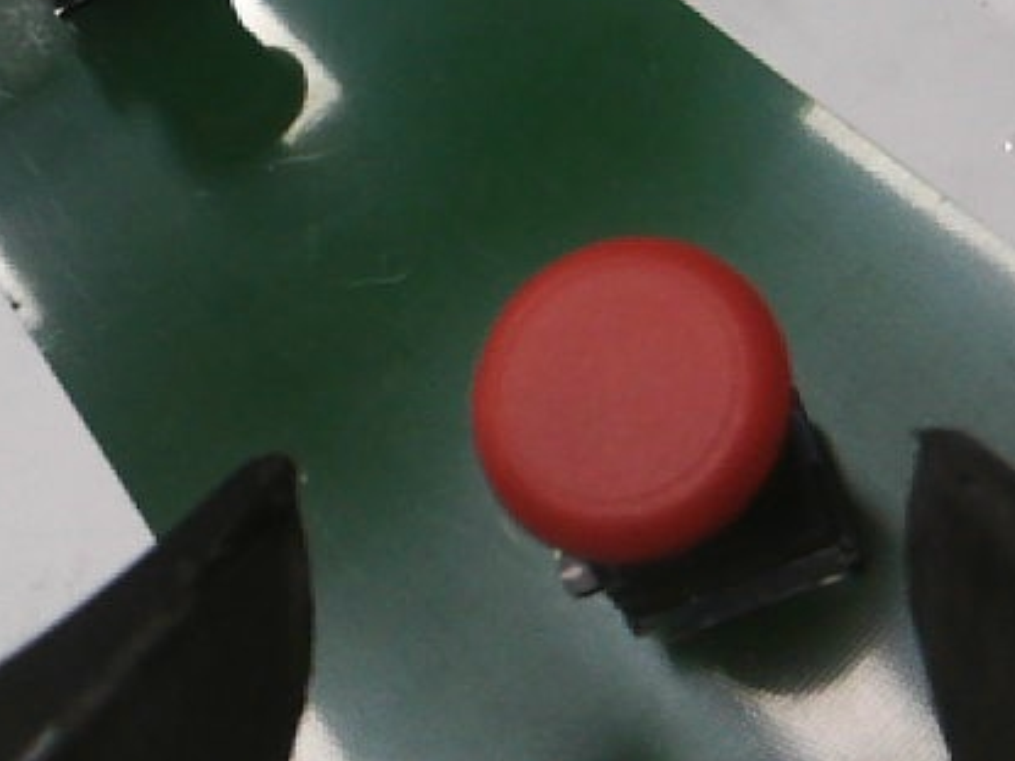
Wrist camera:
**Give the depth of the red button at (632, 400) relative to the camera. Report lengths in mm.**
149mm

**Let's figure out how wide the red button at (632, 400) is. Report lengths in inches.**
1.6in

